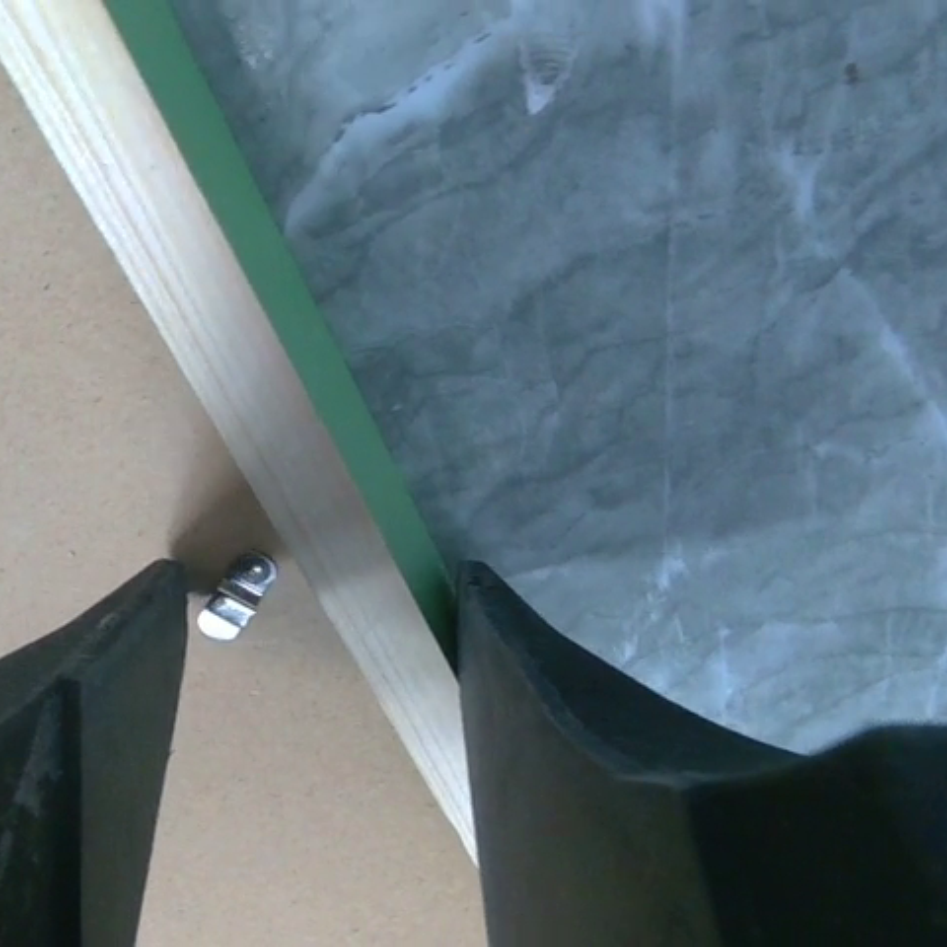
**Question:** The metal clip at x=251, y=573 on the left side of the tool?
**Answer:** Yep

